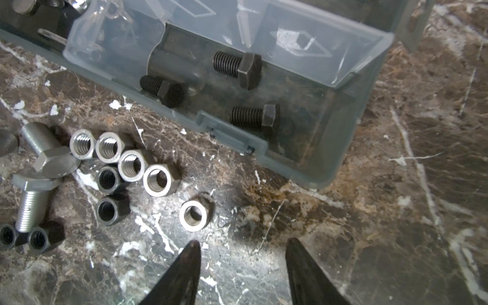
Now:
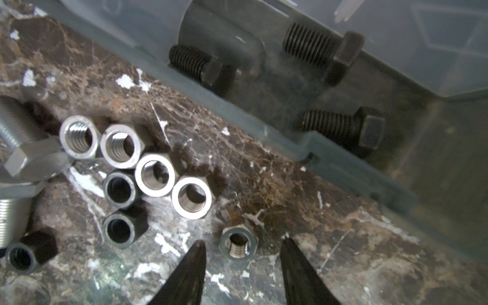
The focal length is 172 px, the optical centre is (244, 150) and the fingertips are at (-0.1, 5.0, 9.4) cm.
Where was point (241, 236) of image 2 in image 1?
[197, 210]
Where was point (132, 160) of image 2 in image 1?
[116, 156]
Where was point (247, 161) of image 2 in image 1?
[200, 152]
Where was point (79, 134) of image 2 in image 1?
[83, 143]
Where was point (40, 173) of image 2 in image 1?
[55, 171]
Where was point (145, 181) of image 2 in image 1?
[124, 170]
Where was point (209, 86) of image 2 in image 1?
[162, 98]
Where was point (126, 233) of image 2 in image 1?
[111, 212]
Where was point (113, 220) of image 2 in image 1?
[103, 203]
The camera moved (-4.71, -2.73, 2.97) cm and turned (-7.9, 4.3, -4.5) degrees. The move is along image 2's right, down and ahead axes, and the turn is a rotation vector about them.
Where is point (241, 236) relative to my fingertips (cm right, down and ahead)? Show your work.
Match in image 1: (197, 210)
Lens distortion: small
With the camera's turn undone = (197, 210) rotated by (7.9, -4.3, 4.5) degrees = (181, 181)
Disparity in x = 181 - 241 = -60 px
Pixels from centre = 181 - 244 = -63 px
Depth = (focal length * move right - pixels from centre * move ahead) / disparity = (172 * (-4.71) - (-63) * 2.97) / (-60) = (-810.12 - (-187.11)) / (-60) = -623.01 / (-60) = 10.4 cm
Right of the camera: about -0.1 cm
Down from the camera: about 4.9 cm
From the fingertips = (right, down, depth) - fingertips = (-0.1, 4.9, 10.4) - (-0.1, 5.0, 9.4) = (0.0, -0.1, 1.0) cm
Between the fingers? maybe
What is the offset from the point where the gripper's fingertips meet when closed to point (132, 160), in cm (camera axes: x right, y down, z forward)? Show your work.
Match in image 1: (116, 156)
Lens distortion: small
With the camera's turn undone = (116, 156) rotated by (7.9, -4.3, 4.5) degrees = (94, 121)
Disparity in y = 121 - 160 = -39 px
Pixels from centre = 121 - 150 = -29 px
Depth = (focal length * move down - pixels from centre * move ahead) / disparity = (172 * (-2.73) - (-29) * 2.97) / (-39) = (-469.56 - (-86.13)) / (-39) = -383.43 / (-39) = 9.8 cm
Right of the camera = (x - centre x) * depth / focal length = (132 - 244) * 9.8 / 172 = -6.4 cm
Down from the camera = (y - centre y) * depth / focal length = (160 - 150) * 9.8 / 172 = 0.6 cm
From the fingertips = (right, down, depth) - fingertips = (-6.4, 0.6, 9.8) - (-0.1, 5.0, 9.4) = (-6.3, -4.4, 0.4) cm
Between the fingers? no
